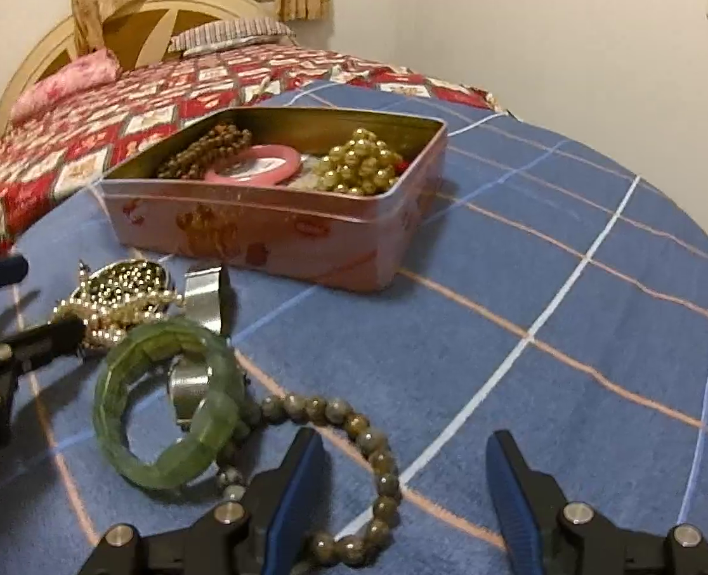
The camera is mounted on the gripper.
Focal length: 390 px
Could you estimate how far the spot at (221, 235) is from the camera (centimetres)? 19.6 cm
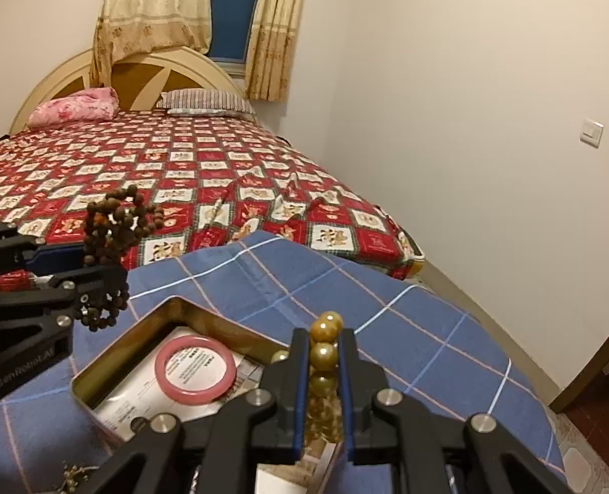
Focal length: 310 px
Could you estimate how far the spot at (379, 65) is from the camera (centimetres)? 181.5 cm
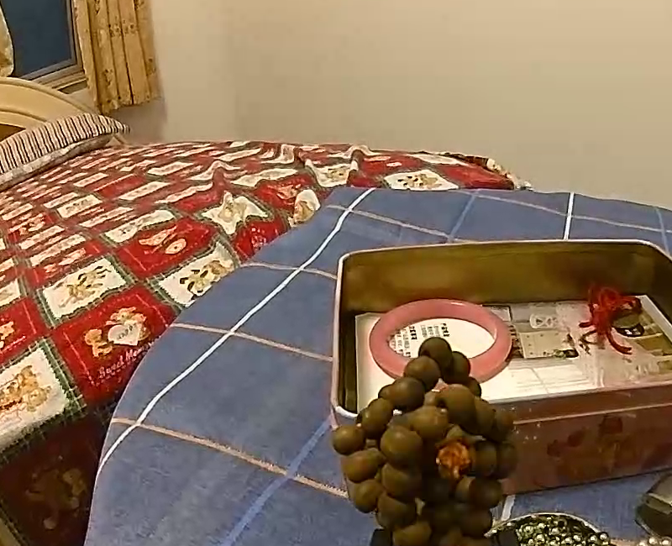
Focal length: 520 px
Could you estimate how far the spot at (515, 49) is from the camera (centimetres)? 144.5 cm
